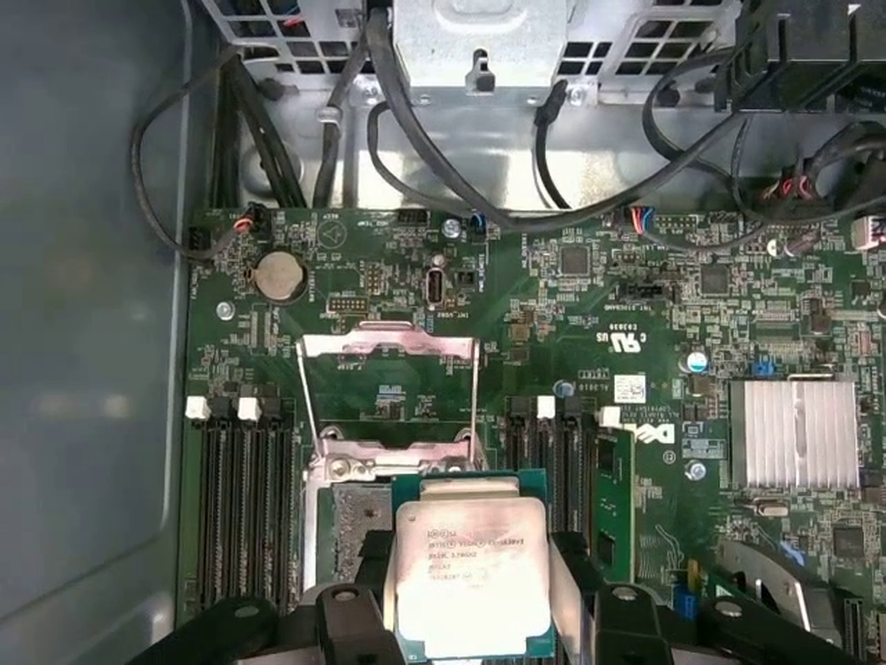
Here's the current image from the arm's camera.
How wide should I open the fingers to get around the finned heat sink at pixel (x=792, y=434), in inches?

1.8 inches

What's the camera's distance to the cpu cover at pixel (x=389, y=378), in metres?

0.228 metres

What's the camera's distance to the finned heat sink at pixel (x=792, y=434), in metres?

0.213 metres

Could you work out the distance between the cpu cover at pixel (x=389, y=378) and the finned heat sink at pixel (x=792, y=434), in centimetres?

16.1 centimetres

